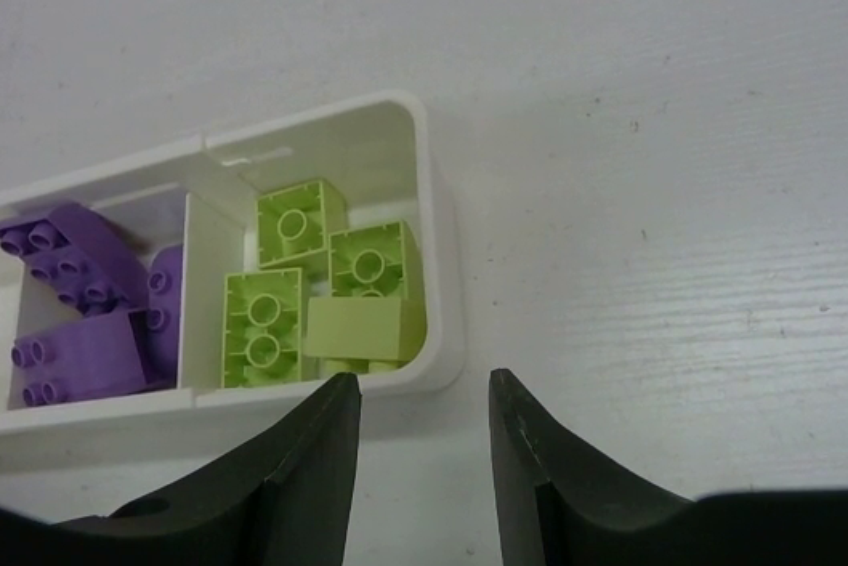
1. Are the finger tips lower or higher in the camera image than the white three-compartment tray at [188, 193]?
Lower
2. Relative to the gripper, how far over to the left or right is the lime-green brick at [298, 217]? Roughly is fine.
53 millimeters left
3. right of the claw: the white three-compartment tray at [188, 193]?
No
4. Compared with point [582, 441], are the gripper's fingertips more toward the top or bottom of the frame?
Top
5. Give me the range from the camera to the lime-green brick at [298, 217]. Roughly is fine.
253 millimeters
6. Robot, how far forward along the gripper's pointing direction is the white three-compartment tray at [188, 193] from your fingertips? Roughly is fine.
114 millimeters
